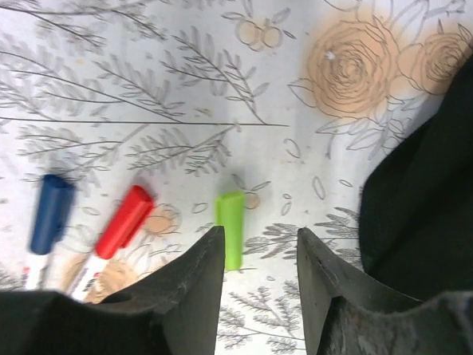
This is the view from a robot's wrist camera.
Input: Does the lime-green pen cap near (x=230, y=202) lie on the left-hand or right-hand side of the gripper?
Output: left
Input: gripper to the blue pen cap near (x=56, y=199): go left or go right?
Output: left
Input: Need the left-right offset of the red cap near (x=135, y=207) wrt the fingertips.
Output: left: 5.9 cm
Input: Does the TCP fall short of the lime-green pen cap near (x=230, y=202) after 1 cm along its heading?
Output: yes
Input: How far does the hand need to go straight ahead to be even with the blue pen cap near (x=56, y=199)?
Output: 1.7 cm
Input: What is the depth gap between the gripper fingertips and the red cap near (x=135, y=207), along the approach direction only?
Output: 1.6 cm
